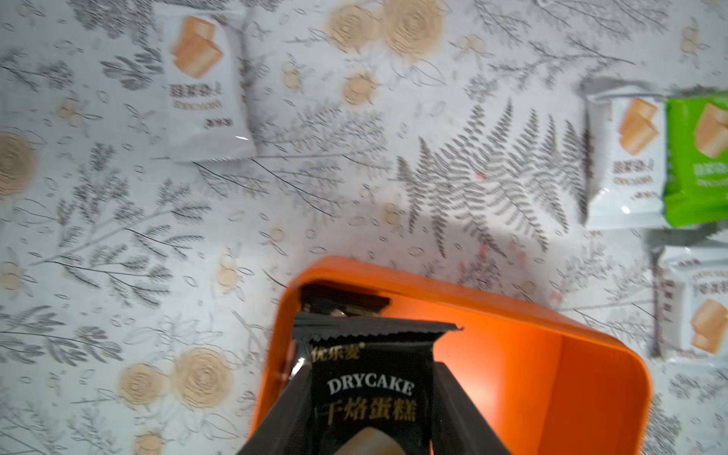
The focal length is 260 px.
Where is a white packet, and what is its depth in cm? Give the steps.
Location: (201, 35)
Endpoints: (167, 82), (241, 78)
Size in pixels = √((241 - 167)² + (82 - 78)²) = 74 px
True size ≈ 4.3 cm
Distance from the camera = focal length × true size / size in pixels = 260 × 4.3 / 74 = 15.1 cm
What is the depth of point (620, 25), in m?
0.178
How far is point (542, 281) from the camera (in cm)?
17.9
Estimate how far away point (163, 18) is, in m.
0.158
